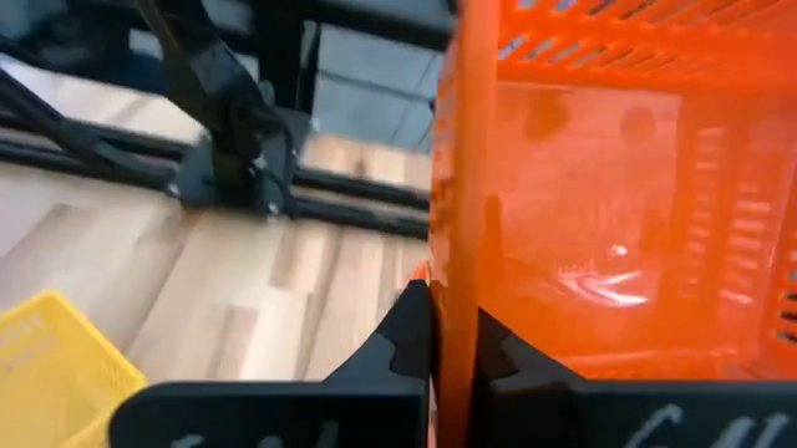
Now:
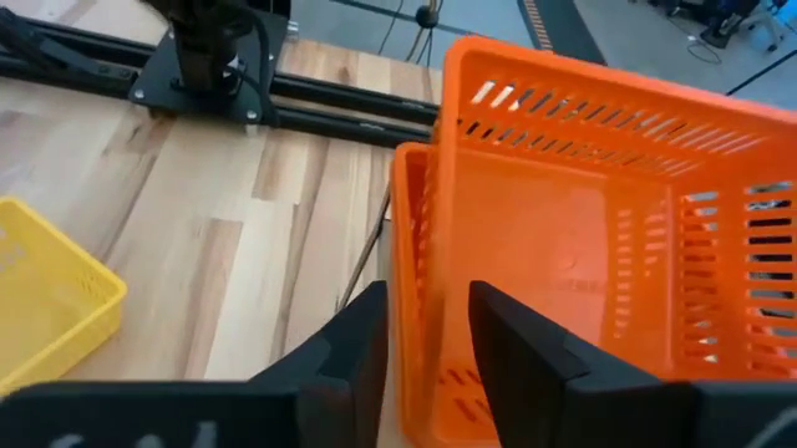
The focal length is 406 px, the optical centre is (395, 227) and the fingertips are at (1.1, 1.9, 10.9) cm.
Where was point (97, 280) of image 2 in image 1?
[119, 373]
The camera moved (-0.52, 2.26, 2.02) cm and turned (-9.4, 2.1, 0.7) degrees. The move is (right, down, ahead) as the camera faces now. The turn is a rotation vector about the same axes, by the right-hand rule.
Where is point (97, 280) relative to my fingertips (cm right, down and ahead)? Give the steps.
Same point in image 1: (119, 373)
Lens distortion: small, but the shift is too small to rely on once the turn is undone
Depth ≈ 27.0 cm
Right of the camera ≈ -20.0 cm
Down from the camera ≈ 3.6 cm
From the fingertips = (right, down, depth) - fingertips = (-20.0, 3.6, 27.0) - (1.1, 1.9, 10.9) = (-21.1, 1.7, 16.1) cm
Between the fingers? no
